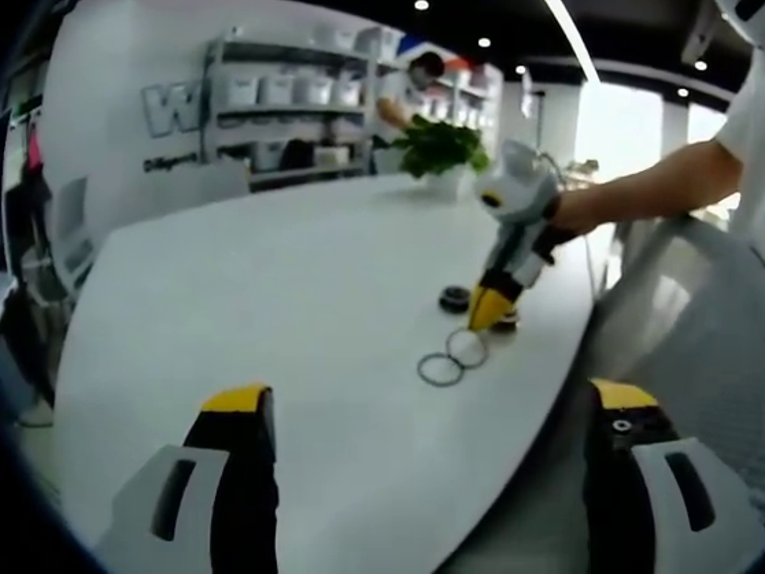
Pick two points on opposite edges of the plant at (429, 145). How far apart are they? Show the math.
Physical span ≈ 28.5 cm
Endpoints: (399, 148), (480, 141)
Apparent span = √((480 − 399)² + (148 − 141)²) = 81 px
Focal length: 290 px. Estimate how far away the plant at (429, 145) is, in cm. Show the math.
Distance = focal length × physical span ÷ apparent span = 290 × 28.5 ÷ 81 = 102.0 cm
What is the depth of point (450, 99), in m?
3.648
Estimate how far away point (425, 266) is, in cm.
49.1
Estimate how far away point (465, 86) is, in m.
3.541
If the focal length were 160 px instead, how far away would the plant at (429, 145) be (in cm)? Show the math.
Distance = focal length × physical span ÷ apparent span = 160 × 28.5 ÷ 81 = 56.3 cm
